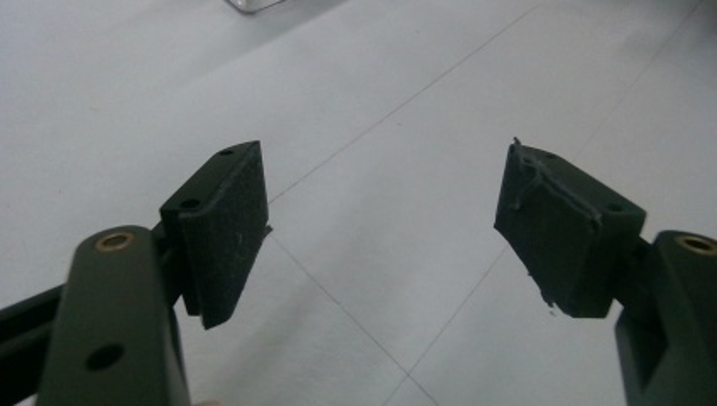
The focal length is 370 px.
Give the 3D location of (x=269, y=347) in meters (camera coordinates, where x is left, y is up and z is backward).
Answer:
(0.032, -0.053, -0.134)

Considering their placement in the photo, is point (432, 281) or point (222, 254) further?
point (432, 281)

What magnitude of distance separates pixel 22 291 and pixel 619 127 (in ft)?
1.010

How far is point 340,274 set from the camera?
0.152 meters

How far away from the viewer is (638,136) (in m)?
0.223

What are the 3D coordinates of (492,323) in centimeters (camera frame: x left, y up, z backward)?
(-5.6, -5.0, -15.1)

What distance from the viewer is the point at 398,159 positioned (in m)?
0.188

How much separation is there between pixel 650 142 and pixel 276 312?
0.784 ft

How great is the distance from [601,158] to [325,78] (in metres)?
0.165

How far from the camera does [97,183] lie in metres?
0.157

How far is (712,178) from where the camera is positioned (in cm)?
21.4

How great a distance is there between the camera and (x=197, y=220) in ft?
0.246

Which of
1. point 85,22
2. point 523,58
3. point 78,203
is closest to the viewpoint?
point 78,203

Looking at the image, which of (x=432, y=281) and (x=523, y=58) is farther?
(x=523, y=58)

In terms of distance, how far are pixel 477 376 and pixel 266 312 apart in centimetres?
8.5

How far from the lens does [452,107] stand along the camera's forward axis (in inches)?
8.39

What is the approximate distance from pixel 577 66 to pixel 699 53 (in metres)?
0.117

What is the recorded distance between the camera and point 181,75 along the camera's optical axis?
0.196 metres

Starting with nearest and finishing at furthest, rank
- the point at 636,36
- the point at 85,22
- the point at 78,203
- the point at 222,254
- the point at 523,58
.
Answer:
1. the point at 222,254
2. the point at 78,203
3. the point at 85,22
4. the point at 523,58
5. the point at 636,36

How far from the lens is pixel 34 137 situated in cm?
16.5

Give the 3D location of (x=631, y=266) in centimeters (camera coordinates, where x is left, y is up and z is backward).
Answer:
(-5.6, -1.3, -7.4)

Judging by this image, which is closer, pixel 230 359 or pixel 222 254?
pixel 222 254

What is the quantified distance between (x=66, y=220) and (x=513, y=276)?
0.190 meters
